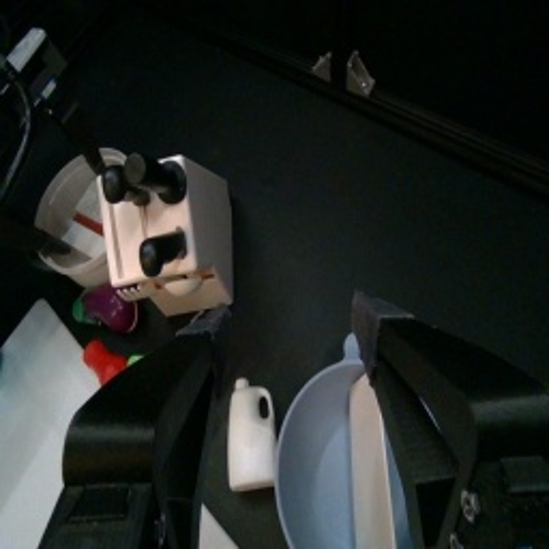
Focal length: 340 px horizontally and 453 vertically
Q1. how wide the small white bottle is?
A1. approx. 1.6 inches

